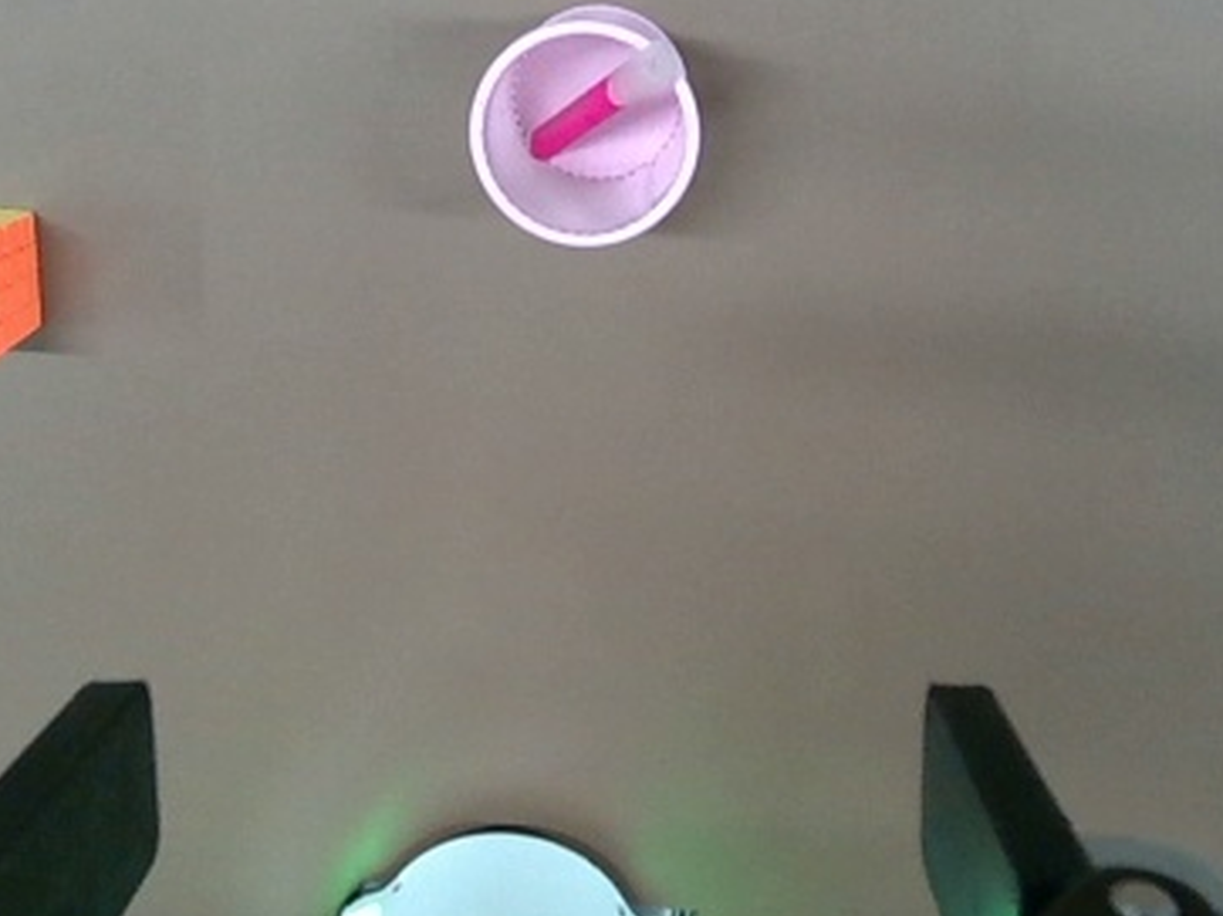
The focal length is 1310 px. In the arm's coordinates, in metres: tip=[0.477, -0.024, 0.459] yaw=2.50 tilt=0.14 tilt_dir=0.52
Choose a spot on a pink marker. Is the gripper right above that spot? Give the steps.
Pink marker: pixel (650, 72)
Where the gripper would land: (652, 224)
Offset right in the picture ≈ 0.000 m
Offset up in the picture ≈ 0.061 m
Picture right, in the arm's axes = (cos(yaw), sin(yaw)) = (cos(2.50), sin(2.50)) = (-0.801, 0.598)
Picture up, in the arm's axes = (-sin(yaw), cos(yaw)) = (-0.598, -0.801)
Move = offset right × picture right + offset up × picture up = 0.000 × (-0.801, 0.598) + 0.061 × (-0.598, -0.801) = (-0.036, -0.049) m
New position = tip + move = (0.477, -0.024) + (-0.036, -0.049) = (0.441, -0.073) m
Length of the move = √((-0.036)² + (-0.049)²) = 0.061 m
Lined up (within 0.02 m)? 0.061 ≥ 0.02, so no
